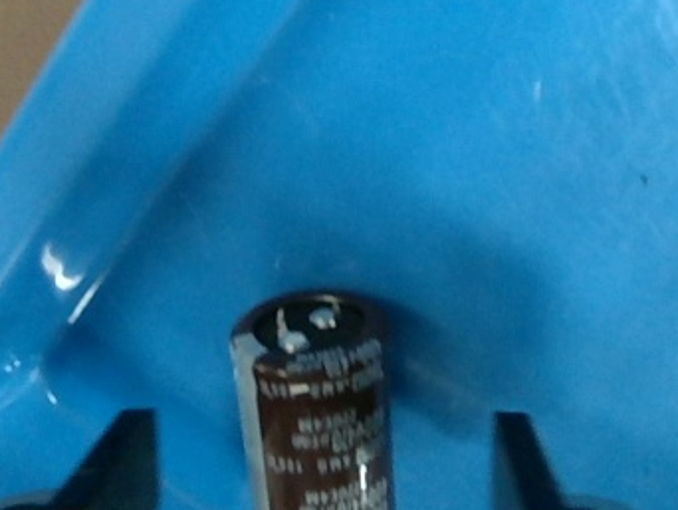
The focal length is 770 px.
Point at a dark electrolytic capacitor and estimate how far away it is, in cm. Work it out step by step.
Pixel: (310, 364)
Opposite edges: (244, 432), (389, 425)
Size in pixels = sqrt((389 - 244)^2 + (432 - 425)^2) = 145 px
Real size: about 2.7 cm
Distance = focal length * real size / size in pixels = 770 * 2.7 / 145 = 14.3 cm
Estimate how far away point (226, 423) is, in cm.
17.3
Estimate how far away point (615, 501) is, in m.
0.166
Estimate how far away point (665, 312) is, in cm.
15.0
